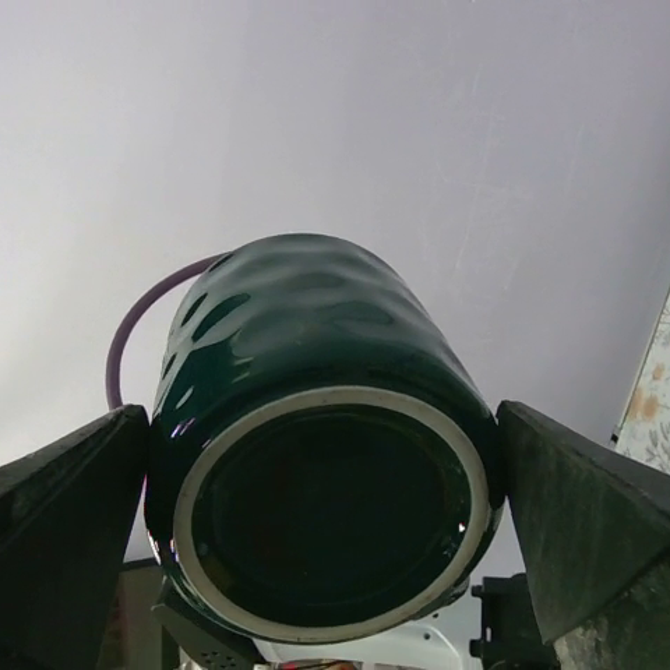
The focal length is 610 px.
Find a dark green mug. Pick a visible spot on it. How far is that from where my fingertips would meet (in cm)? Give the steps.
Where the fingertips would meet: at (321, 416), depth ≈ 14.9 cm
Dark green mug: at (325, 494), depth ≈ 14.1 cm
Forward = object depth − fingertip depth = 14.1 − 14.9 = -0.8 cm
Right of the fingertips ≈ 0.1 cm
Down from the fingertips ≈ 1.8 cm
Total distance = √(forward² + right² + down²) = √((-0.8)² + 0.1² + 1.8²) = 2.0 cm
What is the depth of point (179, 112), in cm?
74.6
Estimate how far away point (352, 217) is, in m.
0.75
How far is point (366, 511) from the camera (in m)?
0.14
